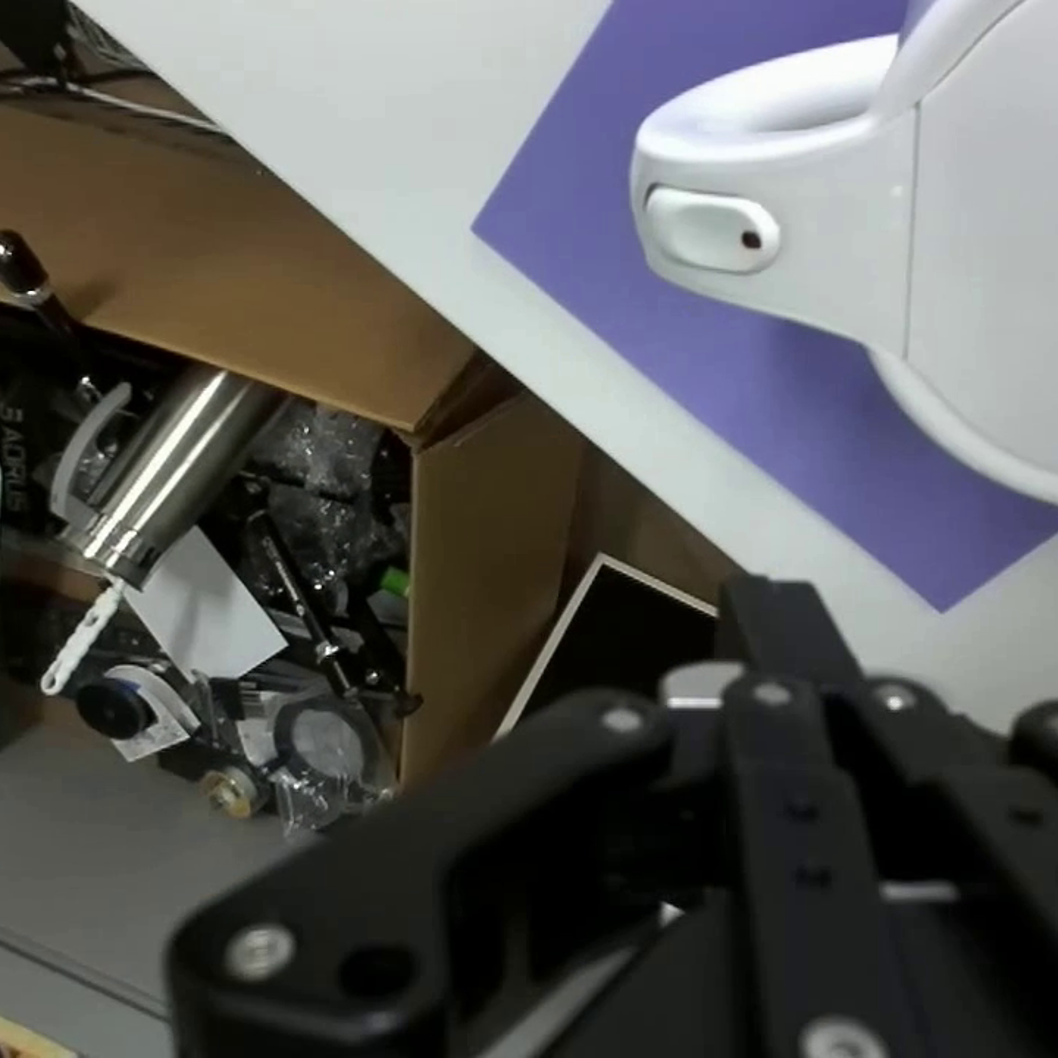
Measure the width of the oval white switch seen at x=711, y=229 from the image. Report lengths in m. About 0.016 m.
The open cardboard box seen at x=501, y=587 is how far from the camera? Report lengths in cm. About 108.9 cm.
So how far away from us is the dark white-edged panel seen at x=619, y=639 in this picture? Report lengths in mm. About 1256 mm.
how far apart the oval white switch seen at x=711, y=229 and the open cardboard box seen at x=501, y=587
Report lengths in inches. About 34.4 in.
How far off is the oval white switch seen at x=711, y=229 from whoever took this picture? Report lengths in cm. About 23.1 cm.
